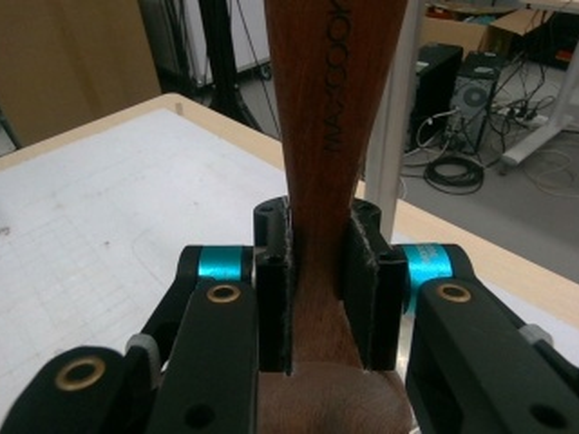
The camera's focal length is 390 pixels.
what depth is the brown wooden utensil near column 324, row 136 at
Use m. Answer in a sentence.
From the look of it, the brown wooden utensil near column 324, row 136 is 0.078 m from the camera.
From where this photo was taken, how far away is the spot at pixel column 149, row 357? Use m. Answer in a sentence.
The range from the camera to the spot at pixel column 149, row 357 is 0.063 m.
What's the z-distance of the spot at pixel column 210, row 91 from the camera? Use m. Answer in a sentence.
The z-distance from the camera to the spot at pixel column 210, row 91 is 2.168 m.
Of the two, the spot at pixel column 456, row 160 and the spot at pixel column 122, row 279, which is closest to the camera? Answer in a sentence.
In the comparison between the spot at pixel column 456, row 160 and the spot at pixel column 122, row 279, the closer to the camera is the spot at pixel column 122, row 279.
From the camera's point of view, is the spot at pixel column 471, row 60 more than 2.2 m away?
No.
Let me know whether the spot at pixel column 176, row 82 is farther from the camera than 4.5 m.
No.
